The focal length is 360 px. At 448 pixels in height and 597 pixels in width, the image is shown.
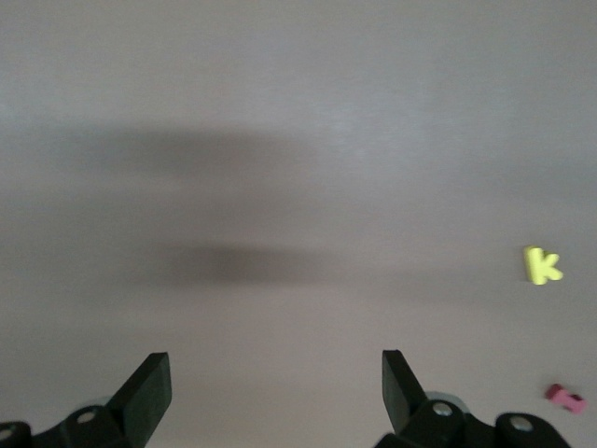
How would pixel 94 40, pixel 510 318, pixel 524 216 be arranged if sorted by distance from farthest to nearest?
pixel 510 318
pixel 524 216
pixel 94 40

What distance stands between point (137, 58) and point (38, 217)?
0.142 m

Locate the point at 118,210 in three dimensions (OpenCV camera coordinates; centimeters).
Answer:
(-13.9, -1.2, 27.6)

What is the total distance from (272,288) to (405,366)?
0.176 meters

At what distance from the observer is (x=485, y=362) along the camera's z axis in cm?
32.0

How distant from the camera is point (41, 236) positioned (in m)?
0.278

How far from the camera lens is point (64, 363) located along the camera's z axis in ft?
0.996

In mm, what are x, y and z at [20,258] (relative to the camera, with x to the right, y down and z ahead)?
(-220, 26, 281)

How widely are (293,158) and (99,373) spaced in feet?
0.811

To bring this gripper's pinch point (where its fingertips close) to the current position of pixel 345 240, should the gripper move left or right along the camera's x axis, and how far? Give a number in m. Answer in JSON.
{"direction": "right", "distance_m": 0.047}

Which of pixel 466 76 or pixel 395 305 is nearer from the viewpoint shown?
pixel 466 76

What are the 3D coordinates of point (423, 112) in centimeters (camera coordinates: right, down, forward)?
(9.2, -8.4, 26.8)

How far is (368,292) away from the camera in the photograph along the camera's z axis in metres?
0.300

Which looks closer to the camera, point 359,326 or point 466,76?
point 466,76

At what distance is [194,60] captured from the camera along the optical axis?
253 millimetres

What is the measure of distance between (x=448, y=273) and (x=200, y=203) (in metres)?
0.209

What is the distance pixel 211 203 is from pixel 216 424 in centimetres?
20.2

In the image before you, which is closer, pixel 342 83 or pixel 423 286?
pixel 342 83

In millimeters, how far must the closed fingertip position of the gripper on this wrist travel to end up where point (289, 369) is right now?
163

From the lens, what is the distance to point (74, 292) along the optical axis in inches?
11.40

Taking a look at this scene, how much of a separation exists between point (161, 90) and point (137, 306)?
0.171 meters

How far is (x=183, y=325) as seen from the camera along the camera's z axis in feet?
0.984

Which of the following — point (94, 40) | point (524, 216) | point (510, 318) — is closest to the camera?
point (94, 40)

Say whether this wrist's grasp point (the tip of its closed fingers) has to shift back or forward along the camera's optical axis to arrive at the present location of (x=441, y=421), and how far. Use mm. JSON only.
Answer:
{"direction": "back", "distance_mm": 66}

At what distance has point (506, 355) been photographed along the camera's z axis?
319 mm

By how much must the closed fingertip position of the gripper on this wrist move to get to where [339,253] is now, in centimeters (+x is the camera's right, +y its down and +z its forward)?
(4.2, -3.7, 12.7)

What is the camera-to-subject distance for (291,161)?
272 mm
